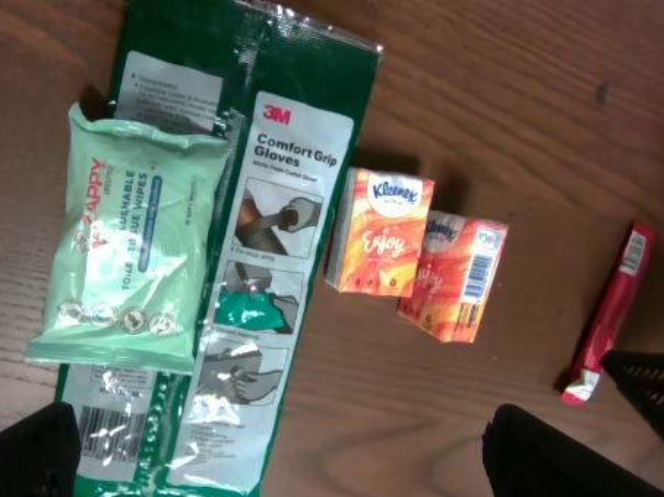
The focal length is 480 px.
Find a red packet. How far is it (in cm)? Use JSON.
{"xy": [634, 256], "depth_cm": 37.2}
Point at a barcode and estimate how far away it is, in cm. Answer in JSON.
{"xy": [110, 429], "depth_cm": 27.4}
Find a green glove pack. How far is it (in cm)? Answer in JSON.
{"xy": [237, 72], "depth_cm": 25.4}
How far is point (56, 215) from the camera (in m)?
0.254
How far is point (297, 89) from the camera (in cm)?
26.4
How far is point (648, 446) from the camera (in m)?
0.443
